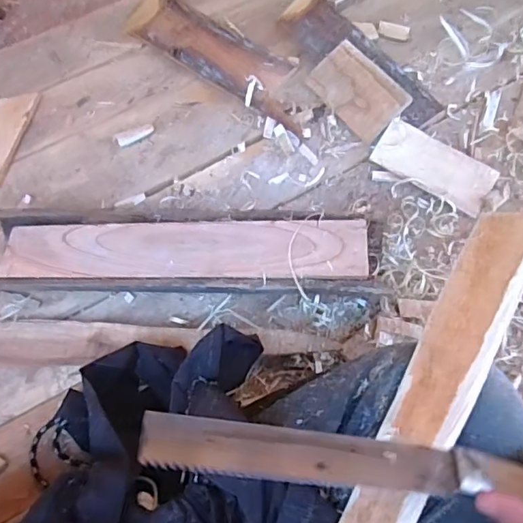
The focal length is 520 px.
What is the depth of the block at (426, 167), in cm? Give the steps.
Edge pixels: (380, 136), (488, 195)
True size ≈ 14.2 cm
Size in the image = √((488 − 380)² + (195 − 136)²) = 123 px
Depth = focal length × true size ÷ size in the image = 520 × 14.2 ÷ 123 = 60.0 cm
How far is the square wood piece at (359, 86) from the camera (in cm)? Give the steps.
Edge pixels: (321, 60), (389, 124)
True size ≈ 11.6 cm
Size in the image = √((389 − 321)² + (124 − 60)²) = 93 px
Depth = focal length × true size ÷ size in the image = 520 × 11.6 ÷ 93 = 64.9 cm
